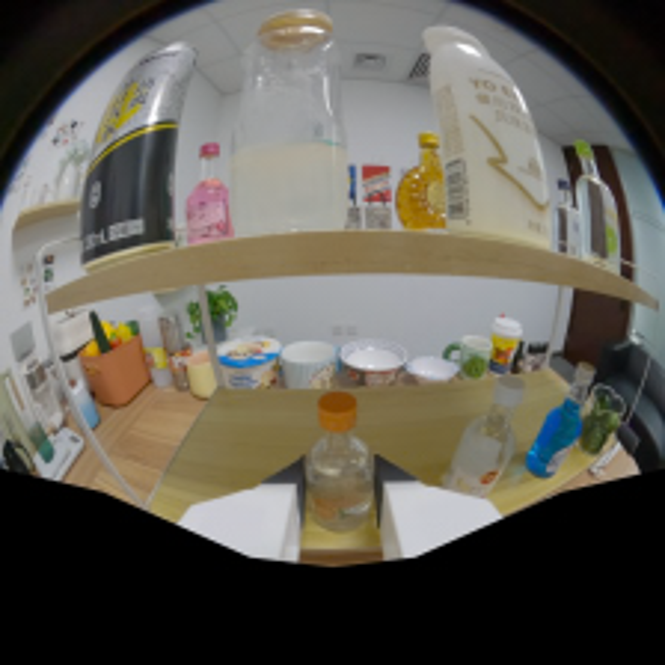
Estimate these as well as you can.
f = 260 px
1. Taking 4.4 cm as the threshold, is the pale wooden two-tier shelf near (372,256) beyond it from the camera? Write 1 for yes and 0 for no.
1
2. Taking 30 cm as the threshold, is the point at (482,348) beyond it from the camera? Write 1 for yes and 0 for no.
1
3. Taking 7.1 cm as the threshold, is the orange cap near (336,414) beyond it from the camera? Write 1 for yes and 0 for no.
1
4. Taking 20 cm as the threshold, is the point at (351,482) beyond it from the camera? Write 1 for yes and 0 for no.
0
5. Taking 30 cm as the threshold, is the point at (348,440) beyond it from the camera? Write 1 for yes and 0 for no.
0
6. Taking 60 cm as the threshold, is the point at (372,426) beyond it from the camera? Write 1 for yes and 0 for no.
0
